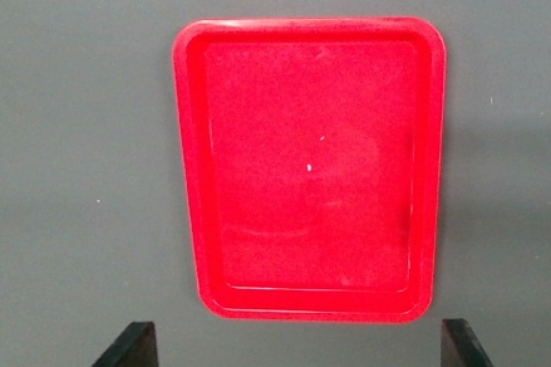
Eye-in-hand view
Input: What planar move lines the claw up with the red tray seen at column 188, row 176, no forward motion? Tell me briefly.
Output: About 14.3cm to the left and 2.1cm up.
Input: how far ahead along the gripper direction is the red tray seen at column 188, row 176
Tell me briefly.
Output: 35.8cm.
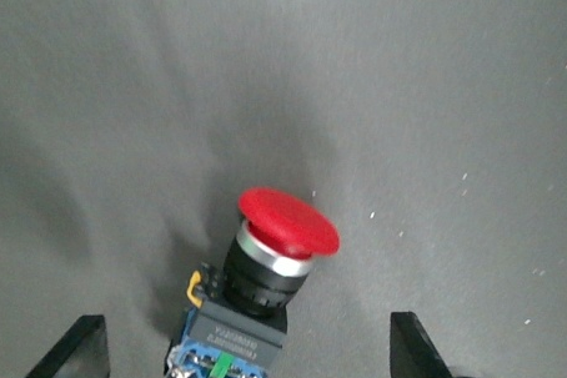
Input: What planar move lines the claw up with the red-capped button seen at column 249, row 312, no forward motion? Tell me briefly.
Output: About 0.1cm to the left and 1.0cm up.
